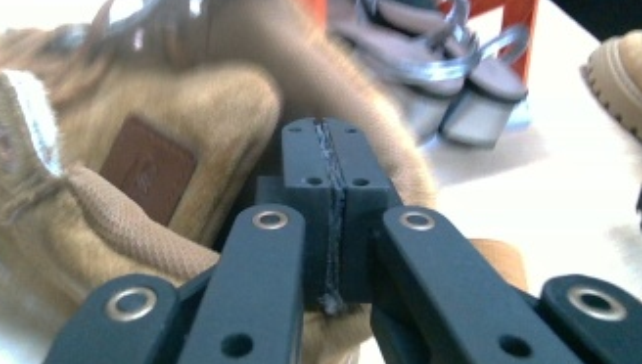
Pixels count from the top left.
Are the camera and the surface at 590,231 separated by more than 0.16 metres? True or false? true
